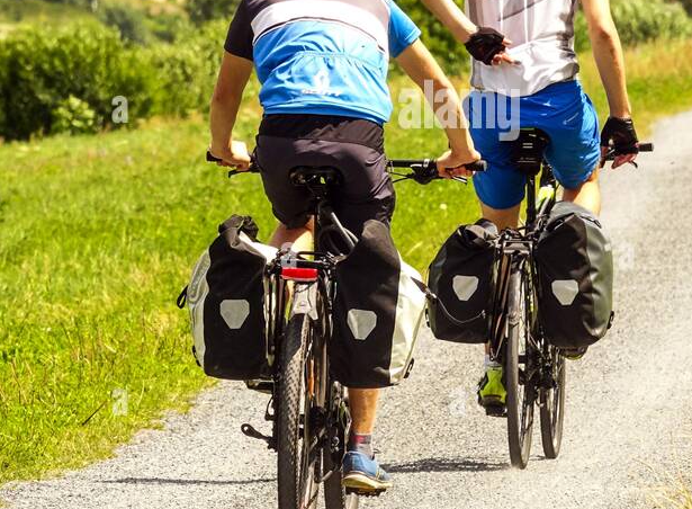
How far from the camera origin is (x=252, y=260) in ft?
23.5

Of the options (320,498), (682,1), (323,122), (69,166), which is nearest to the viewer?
(323,122)

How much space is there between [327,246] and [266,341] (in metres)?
0.39

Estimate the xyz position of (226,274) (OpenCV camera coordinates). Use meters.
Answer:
(-0.40, 0.07, 7.17)

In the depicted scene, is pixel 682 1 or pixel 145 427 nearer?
pixel 145 427

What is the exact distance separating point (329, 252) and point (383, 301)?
0.25 metres

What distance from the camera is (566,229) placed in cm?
816

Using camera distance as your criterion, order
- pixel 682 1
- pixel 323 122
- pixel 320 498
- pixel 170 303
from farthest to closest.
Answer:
pixel 682 1 > pixel 170 303 > pixel 320 498 > pixel 323 122

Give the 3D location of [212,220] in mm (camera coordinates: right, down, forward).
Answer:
(-1072, -277, 17101)

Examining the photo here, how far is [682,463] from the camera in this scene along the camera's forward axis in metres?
8.54

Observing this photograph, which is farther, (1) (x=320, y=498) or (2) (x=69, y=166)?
(2) (x=69, y=166)

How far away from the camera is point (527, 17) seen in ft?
26.4

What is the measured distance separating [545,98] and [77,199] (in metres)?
14.6

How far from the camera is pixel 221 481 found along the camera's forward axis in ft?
28.7

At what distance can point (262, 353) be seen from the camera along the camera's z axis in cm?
718

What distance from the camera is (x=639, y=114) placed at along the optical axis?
91.3 ft

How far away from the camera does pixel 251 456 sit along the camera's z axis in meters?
9.24

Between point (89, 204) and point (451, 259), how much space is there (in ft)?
43.5

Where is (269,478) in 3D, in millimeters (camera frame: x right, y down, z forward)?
(-313, 917, 8803)

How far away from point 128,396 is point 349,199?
11.0ft

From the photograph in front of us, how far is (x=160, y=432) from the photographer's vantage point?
9759 millimetres

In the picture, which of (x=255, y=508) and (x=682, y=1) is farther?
(x=682, y=1)

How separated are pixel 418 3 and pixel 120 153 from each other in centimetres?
1944
